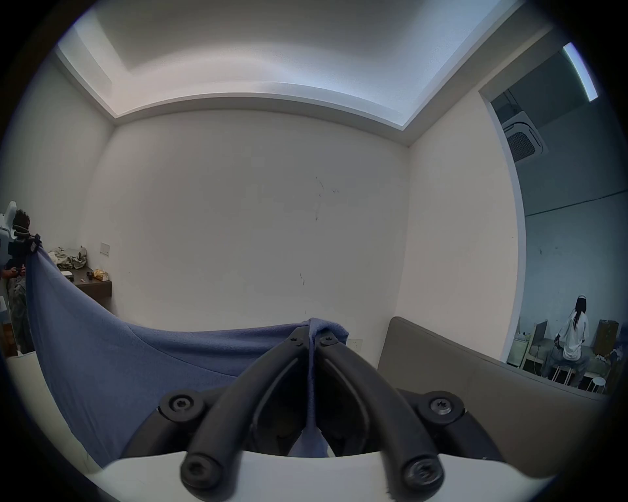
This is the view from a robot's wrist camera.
Q1. Estimate the camera's range to point <337, 197>. A rough figure will do. Write numbers in words.
A1. one thousand one hundred ninety-five millimetres

Q2. Estimate the camera's range to point <249, 92>. A rough figure will do. Write numbers in words.
A2. one thousand twenty-five millimetres

Q3. Estimate the camera's range to point <246, 115>. A rough figure will do. Write numbers in words.
A3. one thousand one hundred sixty-one millimetres

